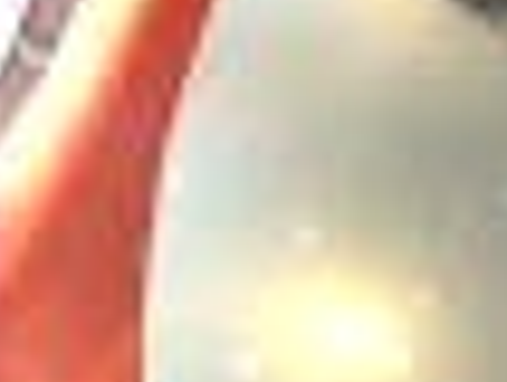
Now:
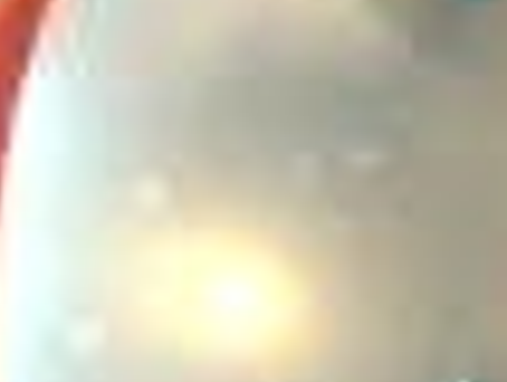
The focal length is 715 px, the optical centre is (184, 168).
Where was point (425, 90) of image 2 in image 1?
out of view
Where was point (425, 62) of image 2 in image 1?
out of view
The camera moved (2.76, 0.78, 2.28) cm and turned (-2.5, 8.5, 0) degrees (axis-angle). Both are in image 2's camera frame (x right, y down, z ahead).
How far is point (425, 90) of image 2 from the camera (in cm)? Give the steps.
In image 1: out of view, so can't triangulate
Depth ≈ 29.1 cm
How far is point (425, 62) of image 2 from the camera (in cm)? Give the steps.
In image 1: out of view, so can't triangulate
Depth ≈ 29.6 cm
